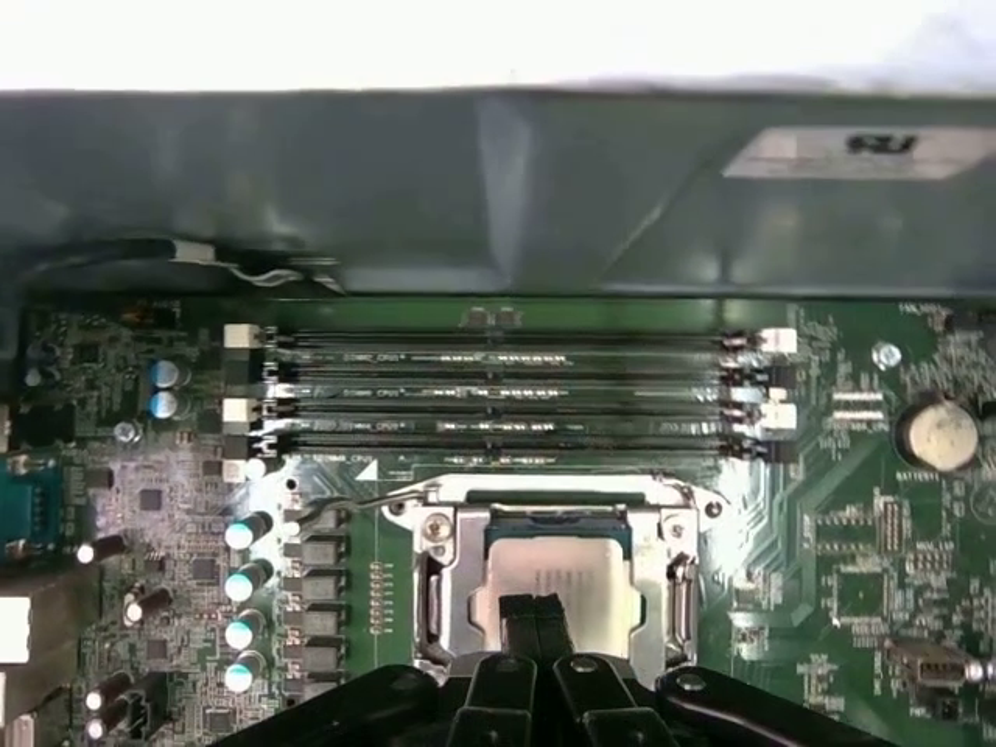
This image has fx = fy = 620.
What does the coin battery at (937, 431) measure across?
Answer:
2.3 cm.
Give me the range from the camera to the coin battery at (937, 431).
Answer:
17.8 cm.
